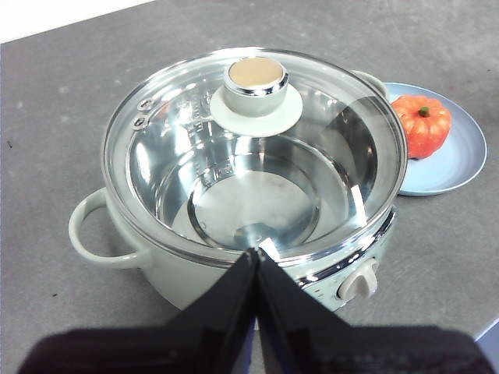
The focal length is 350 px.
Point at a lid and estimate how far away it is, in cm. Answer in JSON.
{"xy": [210, 190], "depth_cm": 38.8}
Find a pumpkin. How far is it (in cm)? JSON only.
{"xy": [425, 118], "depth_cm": 42.1}
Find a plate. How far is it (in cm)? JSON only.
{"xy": [454, 164], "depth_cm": 44.9}
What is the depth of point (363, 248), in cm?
23.8
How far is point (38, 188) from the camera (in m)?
0.438
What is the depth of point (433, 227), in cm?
39.8
